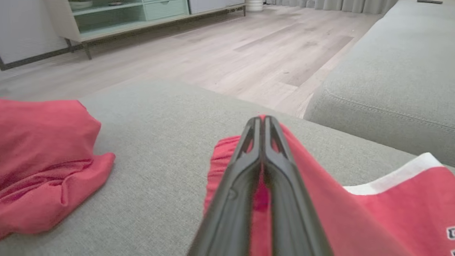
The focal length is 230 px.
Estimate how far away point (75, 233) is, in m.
0.207
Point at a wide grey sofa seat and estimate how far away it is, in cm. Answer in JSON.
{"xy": [166, 120], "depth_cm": 36.9}
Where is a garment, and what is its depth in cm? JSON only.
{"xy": [32, 170], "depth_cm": 21.5}
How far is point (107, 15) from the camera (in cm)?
185.2
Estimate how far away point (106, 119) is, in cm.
37.8
